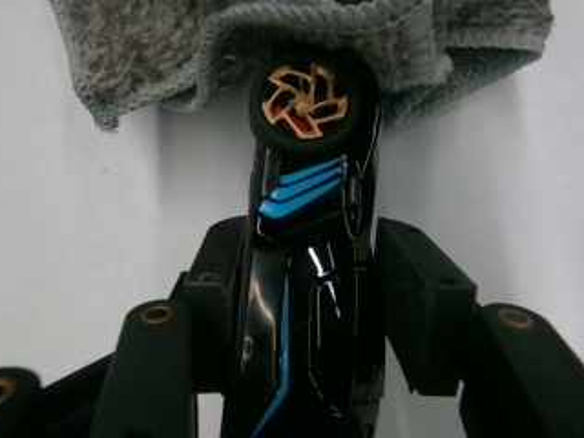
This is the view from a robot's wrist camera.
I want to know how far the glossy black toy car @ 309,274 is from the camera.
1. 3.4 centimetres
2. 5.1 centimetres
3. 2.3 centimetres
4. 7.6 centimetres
4

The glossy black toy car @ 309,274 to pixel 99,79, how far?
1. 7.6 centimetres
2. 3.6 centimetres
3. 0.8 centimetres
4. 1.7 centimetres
1

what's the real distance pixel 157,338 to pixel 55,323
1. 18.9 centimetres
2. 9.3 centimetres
2

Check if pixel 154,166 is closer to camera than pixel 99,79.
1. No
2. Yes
1

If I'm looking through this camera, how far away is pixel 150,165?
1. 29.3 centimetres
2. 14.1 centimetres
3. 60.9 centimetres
2

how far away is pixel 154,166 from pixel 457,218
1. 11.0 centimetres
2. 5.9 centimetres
1

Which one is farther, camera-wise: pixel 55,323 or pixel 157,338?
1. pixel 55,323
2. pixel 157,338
1

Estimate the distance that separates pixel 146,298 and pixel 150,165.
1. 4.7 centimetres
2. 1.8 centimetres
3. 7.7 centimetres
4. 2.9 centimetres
1

